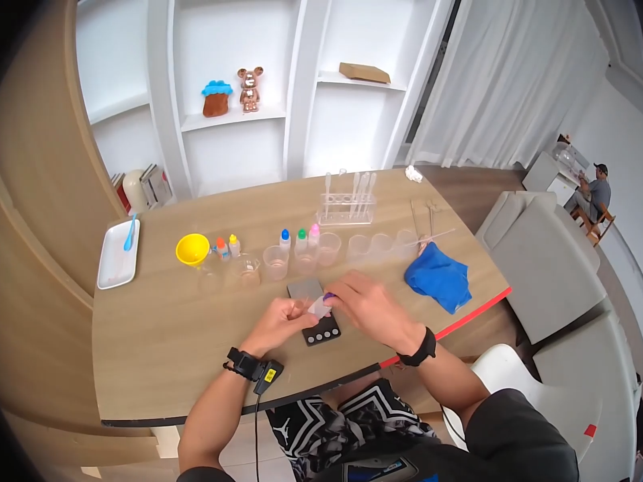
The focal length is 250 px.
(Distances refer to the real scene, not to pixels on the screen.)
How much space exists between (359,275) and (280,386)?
10.13 inches

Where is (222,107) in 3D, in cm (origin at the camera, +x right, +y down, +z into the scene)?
(-57.2, -75.0, 117.0)

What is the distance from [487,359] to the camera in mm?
700

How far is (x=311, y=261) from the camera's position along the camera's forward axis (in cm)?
55.5

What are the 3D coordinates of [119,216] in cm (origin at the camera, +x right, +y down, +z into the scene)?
(-89.8, -11.0, 81.7)

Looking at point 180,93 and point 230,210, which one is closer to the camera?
point 230,210

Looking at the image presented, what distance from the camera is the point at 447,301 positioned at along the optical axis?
0.52 m

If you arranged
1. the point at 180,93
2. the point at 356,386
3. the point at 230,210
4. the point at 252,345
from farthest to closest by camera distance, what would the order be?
the point at 180,93
the point at 230,210
the point at 356,386
the point at 252,345

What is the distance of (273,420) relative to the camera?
490mm

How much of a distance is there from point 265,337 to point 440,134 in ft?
6.88

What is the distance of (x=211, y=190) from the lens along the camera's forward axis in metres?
1.69

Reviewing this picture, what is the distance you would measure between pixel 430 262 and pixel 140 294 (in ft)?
2.34

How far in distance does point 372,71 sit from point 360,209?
1135 millimetres

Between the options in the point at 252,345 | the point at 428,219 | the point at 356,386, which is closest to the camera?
the point at 252,345

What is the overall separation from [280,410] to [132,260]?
0.52 m

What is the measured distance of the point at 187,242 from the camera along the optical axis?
0.40m

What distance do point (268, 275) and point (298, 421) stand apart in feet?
1.14

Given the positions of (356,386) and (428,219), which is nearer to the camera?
(356,386)

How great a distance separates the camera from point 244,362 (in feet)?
1.17

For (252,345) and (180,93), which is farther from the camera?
(180,93)

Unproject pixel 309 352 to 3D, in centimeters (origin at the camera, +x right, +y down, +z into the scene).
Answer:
(-2.6, 21.1, 43.8)

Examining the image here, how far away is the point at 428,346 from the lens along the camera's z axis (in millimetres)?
319

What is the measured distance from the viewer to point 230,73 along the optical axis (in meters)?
1.15
